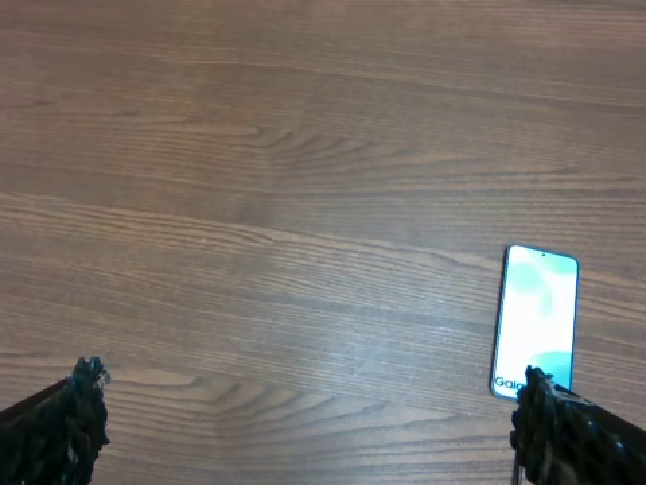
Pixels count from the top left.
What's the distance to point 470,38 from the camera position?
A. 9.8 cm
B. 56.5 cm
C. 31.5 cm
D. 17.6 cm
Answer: B
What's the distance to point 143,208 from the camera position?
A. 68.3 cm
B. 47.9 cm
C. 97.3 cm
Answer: B
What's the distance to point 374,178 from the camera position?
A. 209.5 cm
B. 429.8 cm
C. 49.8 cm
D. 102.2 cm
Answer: C
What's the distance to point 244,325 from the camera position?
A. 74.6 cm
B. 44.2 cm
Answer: B
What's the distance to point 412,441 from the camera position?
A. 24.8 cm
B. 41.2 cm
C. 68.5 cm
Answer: B
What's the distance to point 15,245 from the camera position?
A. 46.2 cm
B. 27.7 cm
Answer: A
